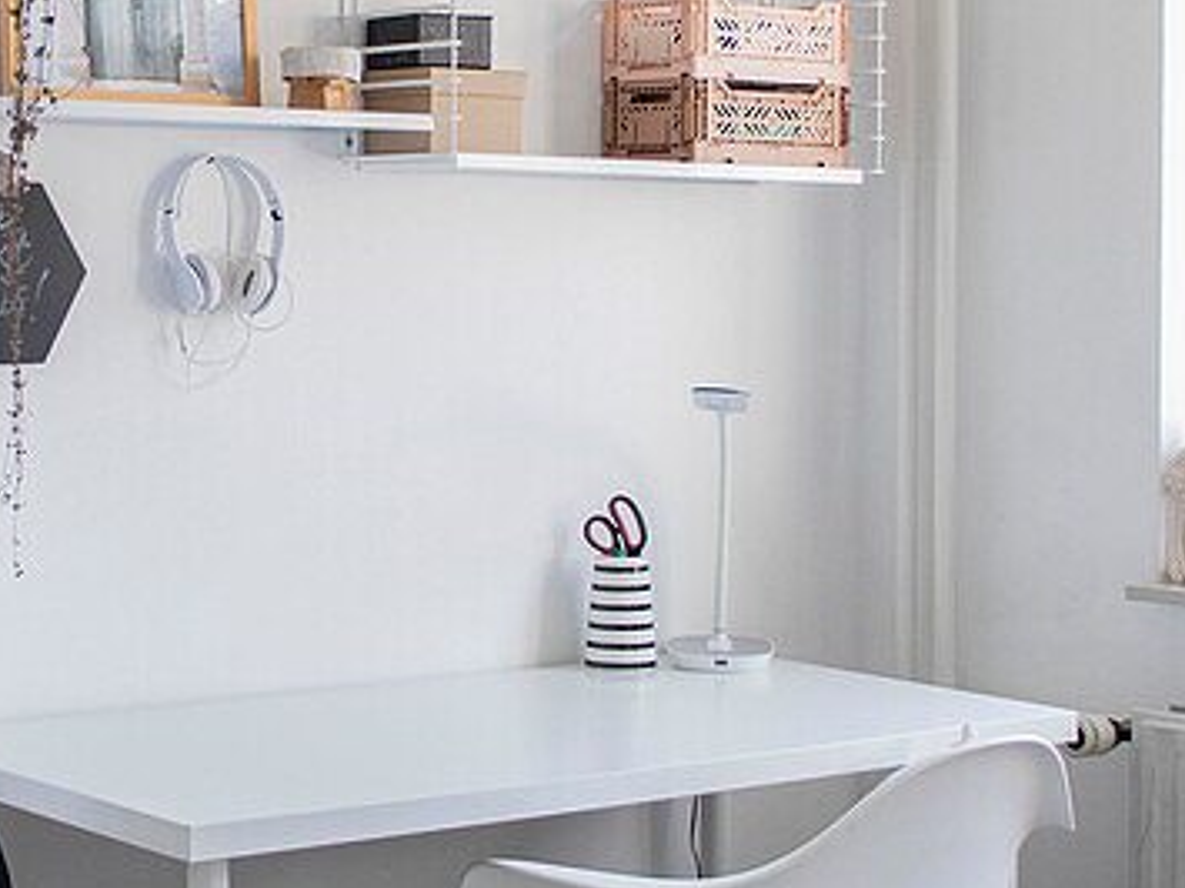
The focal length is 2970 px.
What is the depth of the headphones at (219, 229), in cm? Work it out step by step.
Edge pixels: (219, 153), (219, 317)
Actual size ≈ 18.9 cm
Size in the image = 317 - 153 = 164 px
Depth = focal length × actual size / size in the image = 2970 × 18.9 / 164 = 342.3 cm
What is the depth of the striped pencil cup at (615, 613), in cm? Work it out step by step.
Edge pixels: (620, 554), (620, 674)
Actual size ≈ 14.7 cm
Size in the image = 674 - 554 = 120 px
Depth = focal length × actual size / size in the image = 2970 × 14.7 / 120 = 363.8 cm
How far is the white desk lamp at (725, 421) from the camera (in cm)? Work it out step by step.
Edge pixels: (719, 383), (719, 673)
Actual size ≈ 35.9 cm
Size in the image = 673 - 383 = 290 px
Depth = focal length × actual size / size in the image = 2970 × 35.9 / 290 = 367.7 cm
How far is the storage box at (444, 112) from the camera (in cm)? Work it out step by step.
Edge pixels: (362, 110), (523, 109)
Actual size ≈ 18.4 cm
Size in the image = √((523 - 362)² + (110 - 109)²) = 161 px
Depth = focal length × actual size / size in the image = 2970 × 18.4 / 161 = 339.4 cm
